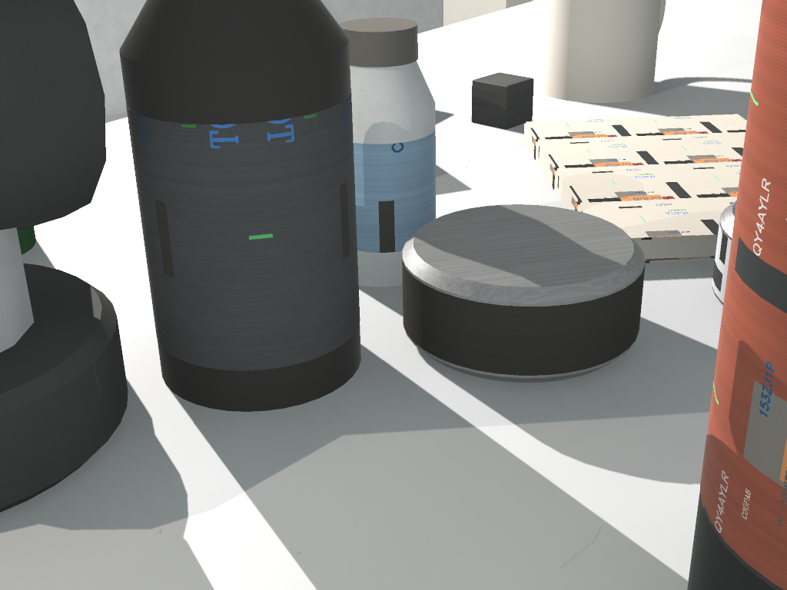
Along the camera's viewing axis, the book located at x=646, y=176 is 49.6 cm out.
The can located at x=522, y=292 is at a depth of 32.6 cm.
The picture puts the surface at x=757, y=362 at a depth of 18.3 cm.
